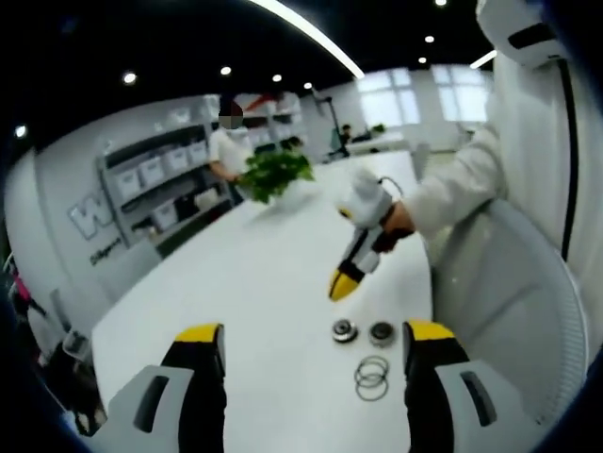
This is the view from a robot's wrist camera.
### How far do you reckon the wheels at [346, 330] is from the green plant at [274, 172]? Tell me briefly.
Going straight from the wheels at [346, 330] to the green plant at [274, 172] covers 727 millimeters.

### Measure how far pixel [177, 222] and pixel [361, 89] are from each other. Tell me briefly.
The real-world distance between pixel [177, 222] and pixel [361, 89] is approximately 4994 millimeters.

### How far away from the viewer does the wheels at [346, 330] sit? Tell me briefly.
Relative to the camera, the wheels at [346, 330] sits at a depth of 288 millimeters.

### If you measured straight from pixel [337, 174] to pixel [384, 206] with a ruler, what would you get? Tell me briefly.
The estimated distance from pixel [384, 206] to pixel [337, 174] is 1162 millimeters.

